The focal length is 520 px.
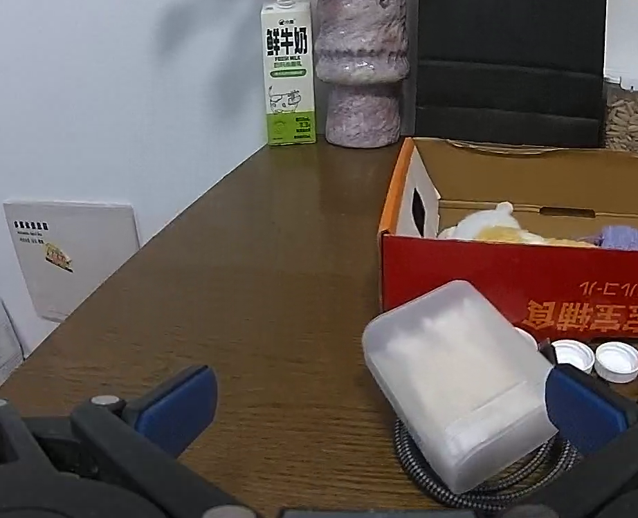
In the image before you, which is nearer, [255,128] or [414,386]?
[414,386]

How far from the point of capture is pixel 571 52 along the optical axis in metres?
0.59

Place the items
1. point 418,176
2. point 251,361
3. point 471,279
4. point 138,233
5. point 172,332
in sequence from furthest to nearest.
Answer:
1. point 138,233
2. point 418,176
3. point 172,332
4. point 251,361
5. point 471,279

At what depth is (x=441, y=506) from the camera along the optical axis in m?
0.21

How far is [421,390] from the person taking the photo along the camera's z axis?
20.9 cm

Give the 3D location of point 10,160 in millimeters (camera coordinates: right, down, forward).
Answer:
(-756, -228, 1079)

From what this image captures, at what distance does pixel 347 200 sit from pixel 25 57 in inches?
34.35

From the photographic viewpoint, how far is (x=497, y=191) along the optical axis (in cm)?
49.3

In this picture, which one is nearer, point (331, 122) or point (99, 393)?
point (99, 393)

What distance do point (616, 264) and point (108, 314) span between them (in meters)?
0.35

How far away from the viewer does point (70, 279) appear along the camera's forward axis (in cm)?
117.2

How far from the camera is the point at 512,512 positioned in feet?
0.20

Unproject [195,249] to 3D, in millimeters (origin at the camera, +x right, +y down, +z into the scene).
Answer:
(-113, -8, 464)

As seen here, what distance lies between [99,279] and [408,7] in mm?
894

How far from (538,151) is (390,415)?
32.4 cm

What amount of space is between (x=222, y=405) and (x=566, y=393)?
20.7 centimetres

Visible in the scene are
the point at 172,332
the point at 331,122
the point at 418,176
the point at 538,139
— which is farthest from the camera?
the point at 331,122

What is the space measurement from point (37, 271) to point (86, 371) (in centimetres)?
106.0

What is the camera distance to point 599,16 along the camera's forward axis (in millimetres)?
551

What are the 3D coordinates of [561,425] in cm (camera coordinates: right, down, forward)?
(6.4, 4.6, 12.3)

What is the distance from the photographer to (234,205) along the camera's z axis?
55.7 cm

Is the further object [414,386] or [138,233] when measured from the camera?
[138,233]

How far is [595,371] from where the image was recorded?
27.6cm
